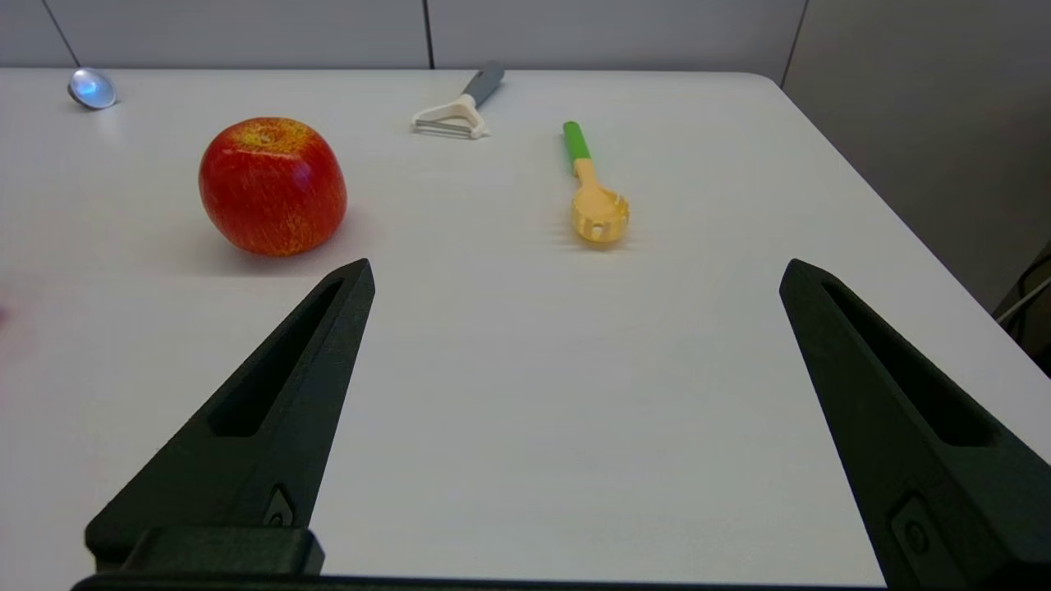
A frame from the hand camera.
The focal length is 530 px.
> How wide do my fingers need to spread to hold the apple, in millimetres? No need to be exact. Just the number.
83
